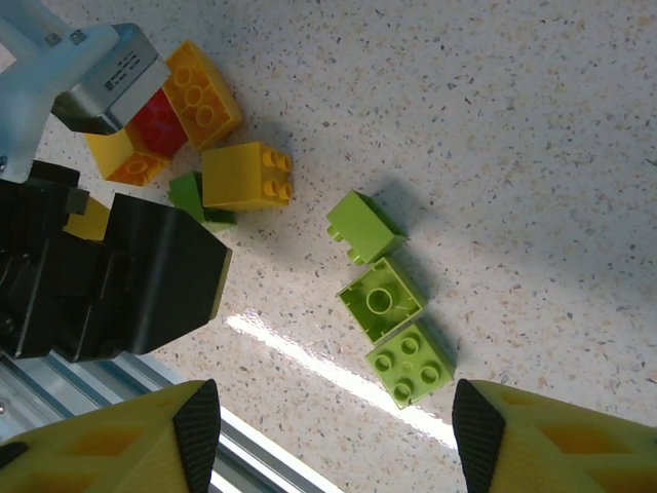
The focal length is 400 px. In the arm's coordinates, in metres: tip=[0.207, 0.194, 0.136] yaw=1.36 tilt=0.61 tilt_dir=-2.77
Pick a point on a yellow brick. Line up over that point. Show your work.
Yellow brick: at (247, 175)
Where the gripper would land: (416, 329)
Offset right in the image ≈ -0.086 m
Offset up in the image ≈ 0.080 m
Image right, in the arm's axes = (cos(yaw), sin(yaw)) = (cos(1.36), sin(1.36)) = (0.209, 0.978)
Image up, in the arm's axes = (-sin(yaw), cos(yaw)) = (-0.978, 0.209)
Move = offset right × image right + offset up × image up = -0.086 × (0.209, 0.978) + 0.080 × (-0.978, 0.209) = (-0.096, -0.067) m
New position = tip + move = (0.207, 0.194) + (-0.096, -0.067) = (0.111, 0.127) m
Length of the move = √((-0.096)² + (-0.067)²) = 0.117 m
Lined up already (within 0.02 m)? 0.117 ≥ 0.02, so no
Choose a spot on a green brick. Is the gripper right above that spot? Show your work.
Green brick: at (412, 365)
Where the gripper would land: (416, 329)
Offset right in the image ≈ -0.002 m
Offset up in the image ≈ -0.018 m
Image right, in the arm's axes = (cos(yaw), sin(yaw)) = (cos(1.36), sin(1.36)) = (0.209, 0.978)
Image up, in the arm's axes = (-sin(yaw), cos(yaw)) = (-0.978, 0.209)
Move = offset right × image right + offset up × image up = -0.002 × (0.209, 0.978) + (-0.018) × (-0.978, 0.209) = (0.017, -0.006) m
New position = tip + move = (0.207, 0.194) + (0.017, -0.006) = (0.224, 0.188) m
Length of the move = √(0.017² + (-0.006)²) = 0.018 m
Lined up (within 0.02 m)? 0.018 < 0.02, so yes
